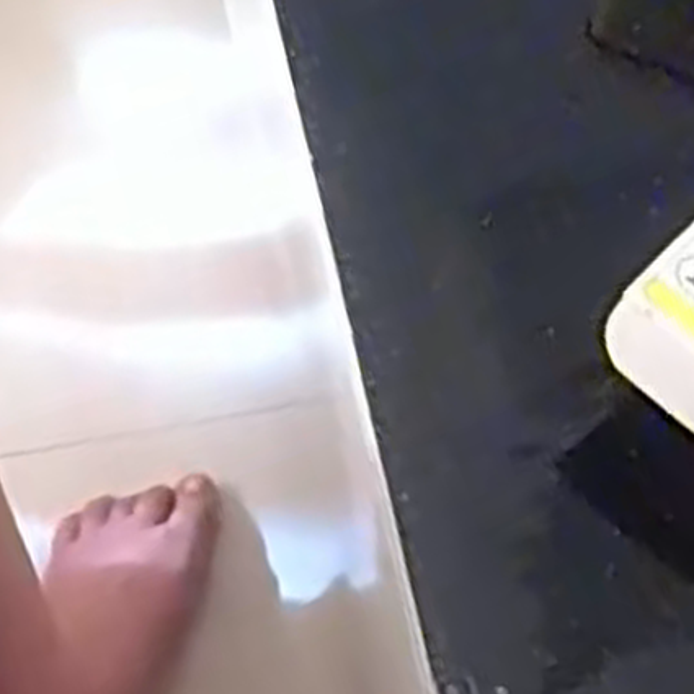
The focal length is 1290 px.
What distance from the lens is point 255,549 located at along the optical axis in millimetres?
740

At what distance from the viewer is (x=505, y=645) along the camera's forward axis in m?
0.377

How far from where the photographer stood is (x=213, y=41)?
0.888 meters

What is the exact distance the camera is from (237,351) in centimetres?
78.1

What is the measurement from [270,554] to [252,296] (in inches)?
6.19

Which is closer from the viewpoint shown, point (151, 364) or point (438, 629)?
point (438, 629)

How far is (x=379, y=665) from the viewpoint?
71.7 centimetres

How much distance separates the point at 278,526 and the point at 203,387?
0.097m

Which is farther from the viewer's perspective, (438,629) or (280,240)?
(280,240)

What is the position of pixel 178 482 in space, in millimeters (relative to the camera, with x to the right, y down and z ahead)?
(-97, 78, 747)

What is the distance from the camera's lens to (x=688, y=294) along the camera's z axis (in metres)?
0.349

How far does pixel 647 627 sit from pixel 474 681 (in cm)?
5.7

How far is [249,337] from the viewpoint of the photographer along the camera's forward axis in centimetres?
78.4

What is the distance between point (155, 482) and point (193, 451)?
2.8 cm

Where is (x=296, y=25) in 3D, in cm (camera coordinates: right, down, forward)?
(-1.9, -11.9, 47.3)

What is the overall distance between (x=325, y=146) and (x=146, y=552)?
1.170ft

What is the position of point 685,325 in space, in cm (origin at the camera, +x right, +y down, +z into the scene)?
(8.7, -0.6, 34.3)

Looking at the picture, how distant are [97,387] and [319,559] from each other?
0.553ft

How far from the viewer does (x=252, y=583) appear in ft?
2.405

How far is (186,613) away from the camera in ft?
2.404
